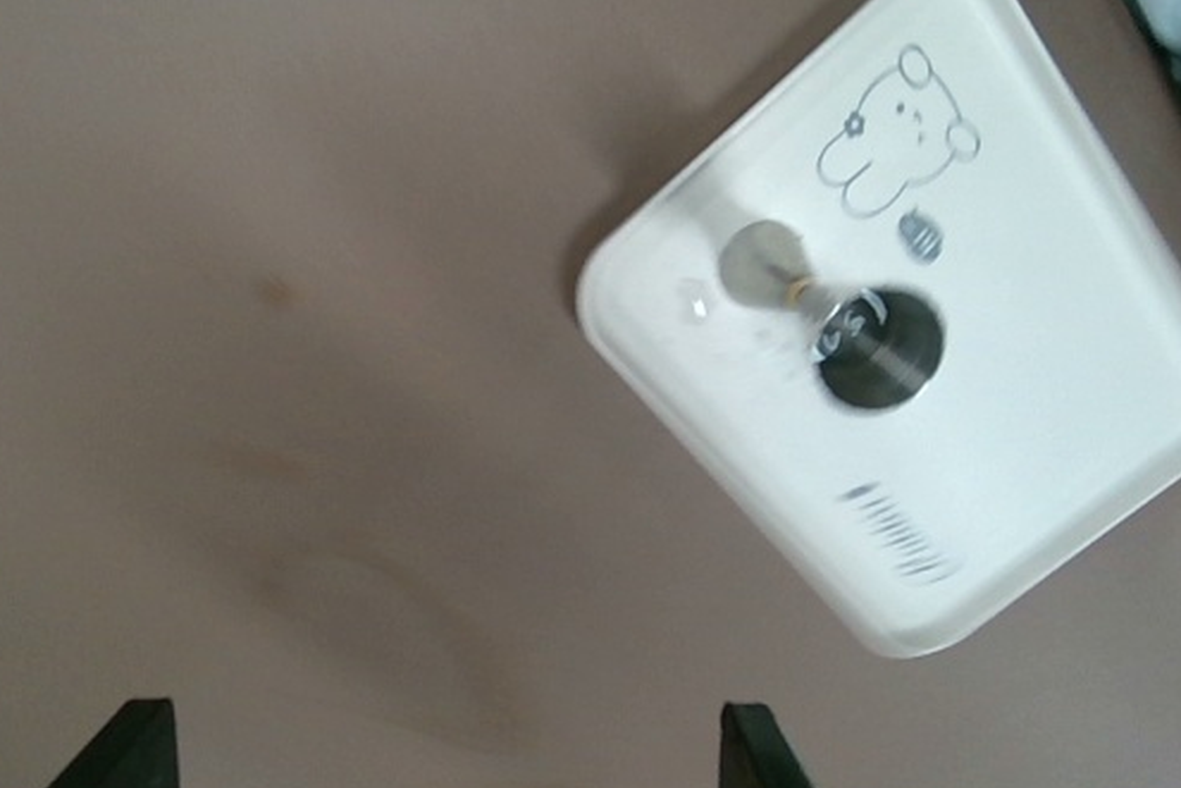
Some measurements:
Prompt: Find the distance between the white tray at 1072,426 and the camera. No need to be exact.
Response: 475 mm

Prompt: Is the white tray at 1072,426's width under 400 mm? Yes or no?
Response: Yes

